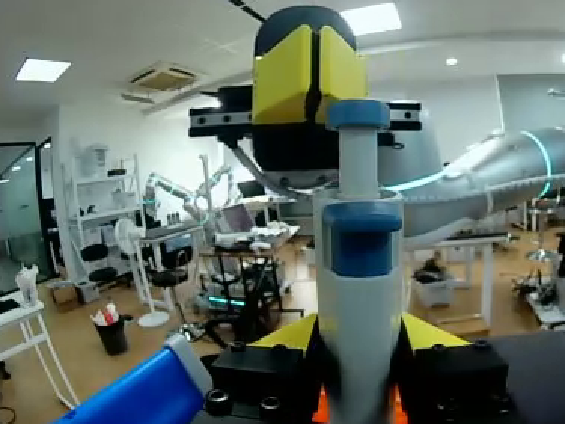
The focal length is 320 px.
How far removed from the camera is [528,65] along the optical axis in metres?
3.269

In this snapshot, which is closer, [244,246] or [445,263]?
[244,246]

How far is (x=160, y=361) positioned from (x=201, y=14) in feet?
9.245

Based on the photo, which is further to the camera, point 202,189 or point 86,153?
point 86,153

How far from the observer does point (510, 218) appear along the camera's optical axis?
13.089 ft

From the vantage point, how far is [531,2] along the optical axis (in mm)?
1774

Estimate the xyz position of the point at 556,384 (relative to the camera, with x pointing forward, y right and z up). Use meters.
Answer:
(0.346, 0.455, -0.323)

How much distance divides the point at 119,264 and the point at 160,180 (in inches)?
86.34

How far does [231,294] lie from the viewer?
262.7 cm

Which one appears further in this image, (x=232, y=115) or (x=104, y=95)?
(x=104, y=95)

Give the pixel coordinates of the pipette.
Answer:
(357,257)

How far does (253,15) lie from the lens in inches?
97.03

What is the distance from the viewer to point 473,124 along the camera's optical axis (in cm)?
420.2

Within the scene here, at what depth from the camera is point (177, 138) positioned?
574.5cm

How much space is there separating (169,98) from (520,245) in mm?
5522

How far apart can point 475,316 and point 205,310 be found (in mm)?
2280

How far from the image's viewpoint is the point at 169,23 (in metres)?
2.378

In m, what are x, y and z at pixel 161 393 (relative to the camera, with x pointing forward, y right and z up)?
(0.240, -0.117, -0.159)
